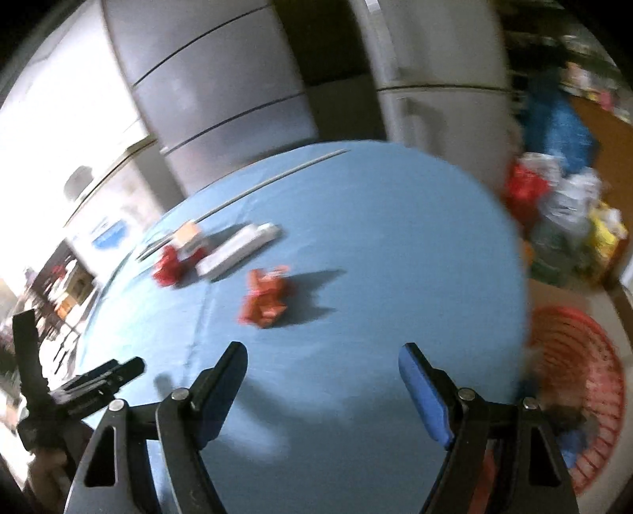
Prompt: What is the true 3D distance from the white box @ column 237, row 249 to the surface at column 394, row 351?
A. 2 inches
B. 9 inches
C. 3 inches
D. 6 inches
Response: B

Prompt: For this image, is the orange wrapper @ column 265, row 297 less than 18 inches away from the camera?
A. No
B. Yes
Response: B

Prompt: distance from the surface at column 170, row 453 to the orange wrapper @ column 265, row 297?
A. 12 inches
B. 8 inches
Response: B

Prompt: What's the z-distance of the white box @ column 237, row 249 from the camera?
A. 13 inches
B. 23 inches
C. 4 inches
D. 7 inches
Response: A

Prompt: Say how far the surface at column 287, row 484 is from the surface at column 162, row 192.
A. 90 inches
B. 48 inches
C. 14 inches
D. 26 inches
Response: B

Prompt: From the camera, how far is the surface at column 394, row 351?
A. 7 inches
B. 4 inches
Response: A

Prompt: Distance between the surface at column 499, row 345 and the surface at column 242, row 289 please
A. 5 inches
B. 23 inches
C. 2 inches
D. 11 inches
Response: D

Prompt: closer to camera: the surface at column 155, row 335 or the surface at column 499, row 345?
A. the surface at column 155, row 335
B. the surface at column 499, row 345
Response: B

